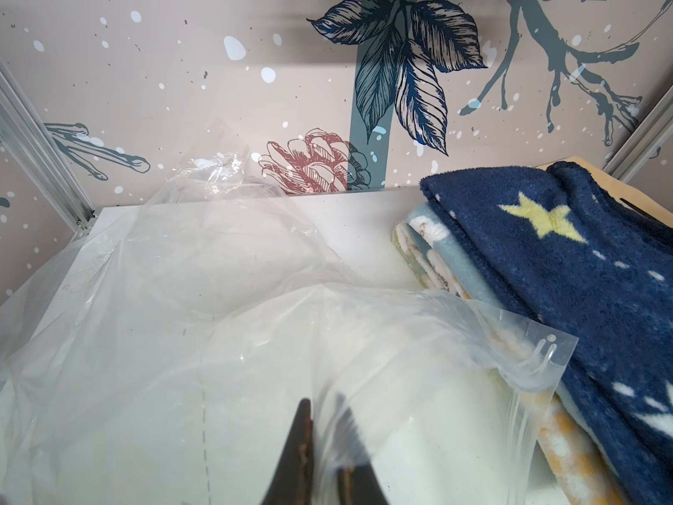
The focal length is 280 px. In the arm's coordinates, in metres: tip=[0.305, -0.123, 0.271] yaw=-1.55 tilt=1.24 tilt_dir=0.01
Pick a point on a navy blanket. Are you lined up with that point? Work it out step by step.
Navy blanket: pixel (623, 281)
Spot straight below the gripper: (308, 493)
Error right in the image ≈ 0.281 m
Error up in the image ≈ 0.127 m
Image right, in the arm's axes = (cos(yaw), sin(yaw)) = (cos(-1.55), sin(-1.55)) = (0.021, -1.000)
Image up, in the arm's axes = (-sin(yaw), cos(yaw)) = (1.000, 0.021)
Move = error right × image right + error up × image up = 0.281 × (0.021, -1.000) + 0.127 × (1.000, 0.021) = (0.133, -0.278) m
Target = tip + move = (0.305, -0.123) + (0.133, -0.278) = (0.438, -0.401) m
Length of the move = √(0.133² + (-0.278)²) = 0.308 m
Lined up (within 0.02 m)? 0.308 ≥ 0.02, so no
